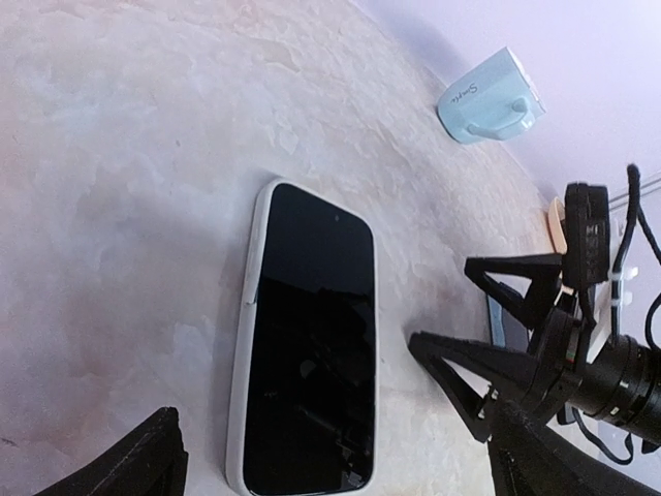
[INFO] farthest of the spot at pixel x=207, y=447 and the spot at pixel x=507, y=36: the spot at pixel x=507, y=36
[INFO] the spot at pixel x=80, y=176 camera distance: 4.8 inches
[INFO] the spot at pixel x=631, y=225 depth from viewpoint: 5.4 inches
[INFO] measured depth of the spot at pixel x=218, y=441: 5.0 inches
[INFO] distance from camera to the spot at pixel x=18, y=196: 4.0 inches
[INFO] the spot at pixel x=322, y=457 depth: 5.7 inches
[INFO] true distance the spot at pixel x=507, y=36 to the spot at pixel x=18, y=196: 21.7 inches
